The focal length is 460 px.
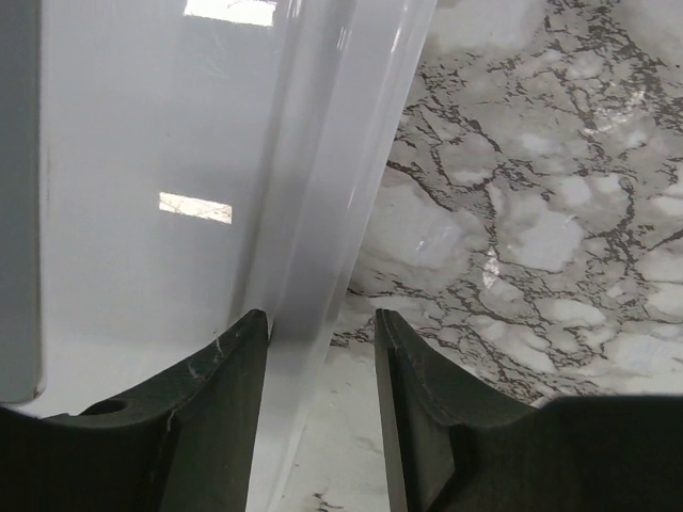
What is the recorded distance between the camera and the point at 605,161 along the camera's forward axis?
14.2cm

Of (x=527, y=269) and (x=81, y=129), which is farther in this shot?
(x=527, y=269)

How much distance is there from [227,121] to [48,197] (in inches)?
2.31

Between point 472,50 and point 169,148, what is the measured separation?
0.295 feet

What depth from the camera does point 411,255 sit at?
0.155 meters

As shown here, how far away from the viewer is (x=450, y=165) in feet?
0.468

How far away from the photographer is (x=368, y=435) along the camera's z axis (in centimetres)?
18.8

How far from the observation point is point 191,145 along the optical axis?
0.132m

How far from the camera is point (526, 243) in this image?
0.153 m

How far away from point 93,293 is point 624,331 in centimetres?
18.6

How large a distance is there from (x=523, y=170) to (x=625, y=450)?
12.4 cm

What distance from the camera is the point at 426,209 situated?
5.84 inches

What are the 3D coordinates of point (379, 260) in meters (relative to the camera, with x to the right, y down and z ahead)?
(0.013, 0.002, 0.156)

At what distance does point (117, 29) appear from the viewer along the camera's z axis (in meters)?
0.119

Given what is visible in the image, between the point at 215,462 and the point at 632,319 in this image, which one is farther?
the point at 632,319

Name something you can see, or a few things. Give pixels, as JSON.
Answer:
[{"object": "clear storage-box lid", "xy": [156, 160]}]

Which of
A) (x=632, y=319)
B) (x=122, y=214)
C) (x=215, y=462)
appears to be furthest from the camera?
(x=632, y=319)

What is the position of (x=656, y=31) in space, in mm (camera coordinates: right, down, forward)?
(88, -62, 127)
